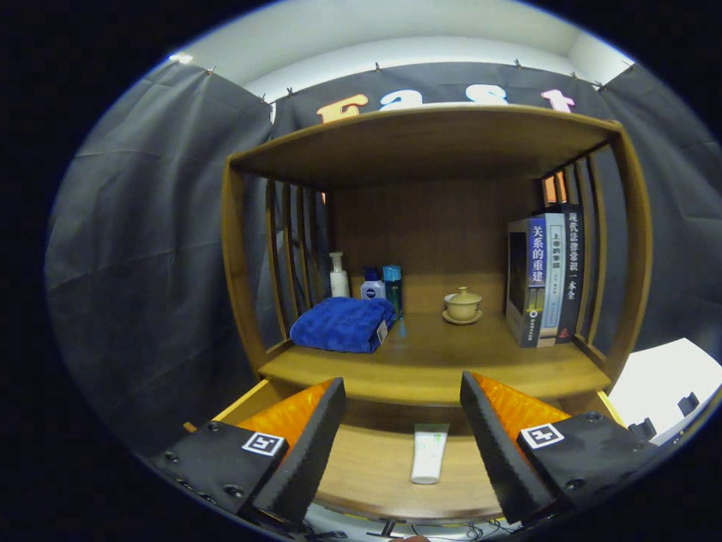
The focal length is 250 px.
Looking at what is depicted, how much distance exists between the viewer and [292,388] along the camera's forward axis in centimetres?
37.4

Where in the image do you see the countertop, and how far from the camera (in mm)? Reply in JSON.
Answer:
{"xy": [432, 368], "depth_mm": 333}

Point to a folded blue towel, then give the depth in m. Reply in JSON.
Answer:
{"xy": [342, 324], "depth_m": 0.434}

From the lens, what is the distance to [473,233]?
0.53 meters

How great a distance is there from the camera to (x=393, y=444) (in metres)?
0.28

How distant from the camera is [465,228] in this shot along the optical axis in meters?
0.54

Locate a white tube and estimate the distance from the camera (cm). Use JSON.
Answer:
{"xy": [430, 453], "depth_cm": 23.7}

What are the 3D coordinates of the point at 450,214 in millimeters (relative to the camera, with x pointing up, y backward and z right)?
(156, -544, 209)

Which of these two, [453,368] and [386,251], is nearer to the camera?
[453,368]

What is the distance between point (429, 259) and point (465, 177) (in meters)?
0.24

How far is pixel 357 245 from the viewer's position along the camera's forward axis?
0.64 meters

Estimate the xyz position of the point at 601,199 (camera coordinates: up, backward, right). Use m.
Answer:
(0.136, -0.221, 0.353)

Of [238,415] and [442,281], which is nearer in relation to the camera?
[238,415]

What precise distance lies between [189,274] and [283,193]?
1.824 feet

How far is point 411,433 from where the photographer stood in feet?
0.96

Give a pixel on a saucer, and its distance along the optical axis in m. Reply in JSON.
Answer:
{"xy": [462, 319], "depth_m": 0.468}

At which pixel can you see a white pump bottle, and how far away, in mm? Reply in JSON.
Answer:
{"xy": [339, 275], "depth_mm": 615}

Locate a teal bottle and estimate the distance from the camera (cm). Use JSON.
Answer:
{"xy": [392, 285], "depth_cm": 56.1}

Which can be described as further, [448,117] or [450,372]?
[450,372]

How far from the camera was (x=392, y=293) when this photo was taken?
0.56 m

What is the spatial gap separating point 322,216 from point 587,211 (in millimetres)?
586

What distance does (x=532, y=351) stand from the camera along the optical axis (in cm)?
31.1

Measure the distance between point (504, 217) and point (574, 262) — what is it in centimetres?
24.3
